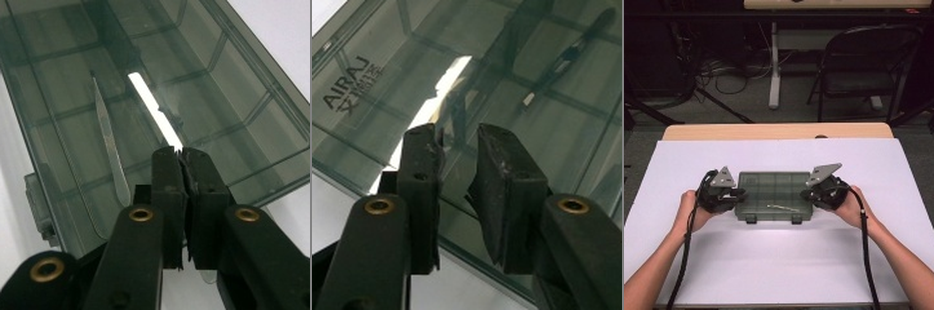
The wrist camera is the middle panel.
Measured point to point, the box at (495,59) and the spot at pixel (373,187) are 9 cm apart.
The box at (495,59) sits 19 cm from the camera.
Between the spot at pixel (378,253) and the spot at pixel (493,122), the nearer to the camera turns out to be the spot at pixel (378,253).
